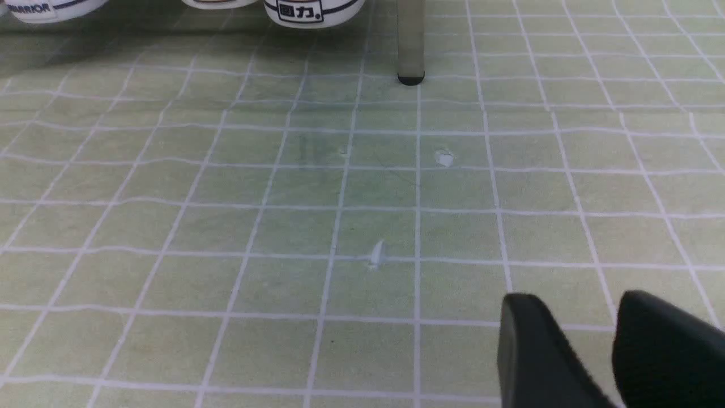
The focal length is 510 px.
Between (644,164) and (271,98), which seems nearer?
(644,164)

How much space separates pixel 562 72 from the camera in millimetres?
416

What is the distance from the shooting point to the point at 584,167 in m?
0.332

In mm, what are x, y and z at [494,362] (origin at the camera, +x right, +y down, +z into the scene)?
(61, 71, 237)

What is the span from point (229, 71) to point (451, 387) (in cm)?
32.4

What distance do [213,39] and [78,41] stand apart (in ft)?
0.435

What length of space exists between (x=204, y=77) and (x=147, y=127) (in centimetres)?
7.4

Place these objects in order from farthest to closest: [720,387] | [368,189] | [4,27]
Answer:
[4,27], [368,189], [720,387]

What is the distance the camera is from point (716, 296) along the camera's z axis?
0.845 ft

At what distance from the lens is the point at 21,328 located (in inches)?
10.25

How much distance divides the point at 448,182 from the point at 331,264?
0.319 ft

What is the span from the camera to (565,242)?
11.32 inches

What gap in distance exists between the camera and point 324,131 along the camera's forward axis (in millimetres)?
370

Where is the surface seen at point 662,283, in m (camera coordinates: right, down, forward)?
(0.154, 0.039, 0.265)

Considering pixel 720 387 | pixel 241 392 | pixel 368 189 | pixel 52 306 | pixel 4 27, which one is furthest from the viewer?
pixel 4 27

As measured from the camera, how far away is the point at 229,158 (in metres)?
0.353

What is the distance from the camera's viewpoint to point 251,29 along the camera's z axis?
0.491m

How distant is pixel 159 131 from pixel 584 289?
0.304m

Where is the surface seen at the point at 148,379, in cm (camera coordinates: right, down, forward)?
(-9.9, 7.9, 23.8)

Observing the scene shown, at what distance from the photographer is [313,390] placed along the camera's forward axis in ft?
0.759

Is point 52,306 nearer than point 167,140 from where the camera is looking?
Yes

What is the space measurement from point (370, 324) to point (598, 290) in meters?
0.118
